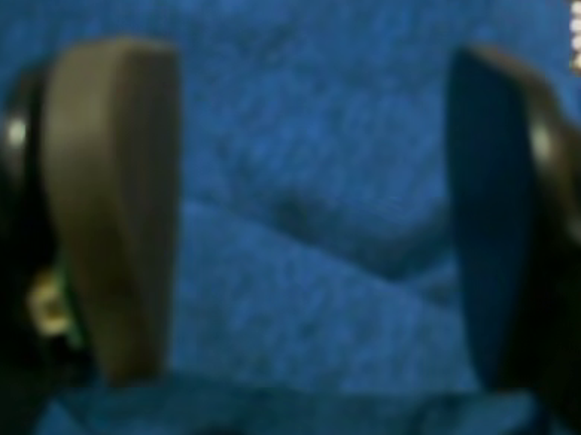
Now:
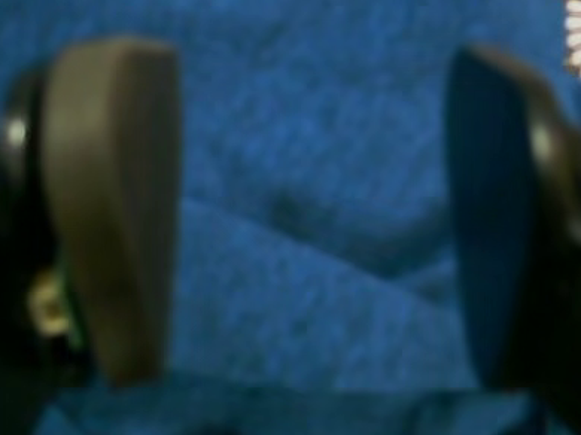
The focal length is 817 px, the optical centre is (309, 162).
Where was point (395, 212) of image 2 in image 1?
[400, 214]
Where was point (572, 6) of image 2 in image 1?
[578, 9]
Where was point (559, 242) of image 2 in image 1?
on the gripper
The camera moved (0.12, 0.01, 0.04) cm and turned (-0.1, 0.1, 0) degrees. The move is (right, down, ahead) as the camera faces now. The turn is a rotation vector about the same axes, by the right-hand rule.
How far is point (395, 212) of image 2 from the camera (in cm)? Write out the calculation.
In image 1: (400, 214)
Lens distortion: small
With the camera's turn undone = (400, 214) rotated by (0.1, -0.1, 0) degrees = (399, 213)
Parallax in x = 399 - 395 = 4 px, too small to triangulate
Estimated depth ~ 20.3 cm
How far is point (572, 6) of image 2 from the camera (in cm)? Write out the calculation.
In image 1: (578, 9)
Lens distortion: small
With the camera's turn undone = (578, 9) rotated by (0.1, -0.1, 0) degrees = (577, 8)
Parallax in x = 577 - 572 = 5 px, too small to triangulate
Estimated depth ~ 21.6 cm
